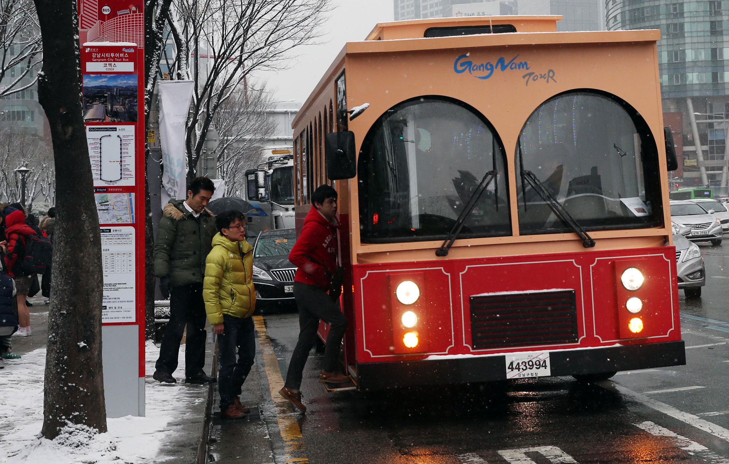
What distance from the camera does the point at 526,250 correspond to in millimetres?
6172

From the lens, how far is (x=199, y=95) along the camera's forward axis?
2241cm

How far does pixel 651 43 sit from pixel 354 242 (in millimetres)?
2748

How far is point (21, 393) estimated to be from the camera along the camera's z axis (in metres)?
7.25

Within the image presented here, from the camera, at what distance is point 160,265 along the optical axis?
292 inches

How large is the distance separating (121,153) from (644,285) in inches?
156

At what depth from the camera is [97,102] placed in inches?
229

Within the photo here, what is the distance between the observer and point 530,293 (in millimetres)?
6129

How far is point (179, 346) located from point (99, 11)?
3.21 m

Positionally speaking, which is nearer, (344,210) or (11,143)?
(344,210)

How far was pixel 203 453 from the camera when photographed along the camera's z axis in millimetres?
5617

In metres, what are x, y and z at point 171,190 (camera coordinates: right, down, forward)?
(-3.07, -0.66, 13.23)

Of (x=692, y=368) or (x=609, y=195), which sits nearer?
(x=609, y=195)

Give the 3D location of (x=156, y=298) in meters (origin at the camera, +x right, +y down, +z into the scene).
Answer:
(-3.69, 1.18, 14.74)

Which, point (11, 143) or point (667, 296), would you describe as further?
point (11, 143)

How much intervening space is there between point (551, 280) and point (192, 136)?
820 inches

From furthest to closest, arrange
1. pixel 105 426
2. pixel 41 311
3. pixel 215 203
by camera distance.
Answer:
1. pixel 215 203
2. pixel 41 311
3. pixel 105 426

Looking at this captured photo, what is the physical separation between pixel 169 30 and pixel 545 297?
1322 cm

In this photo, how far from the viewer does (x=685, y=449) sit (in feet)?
17.7

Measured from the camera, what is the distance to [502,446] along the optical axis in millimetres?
5684

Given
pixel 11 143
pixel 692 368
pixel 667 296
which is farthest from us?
pixel 11 143

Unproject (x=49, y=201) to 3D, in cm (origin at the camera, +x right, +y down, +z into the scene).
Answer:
(-2810, -275, 7400)

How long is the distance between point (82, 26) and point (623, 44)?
403 centimetres
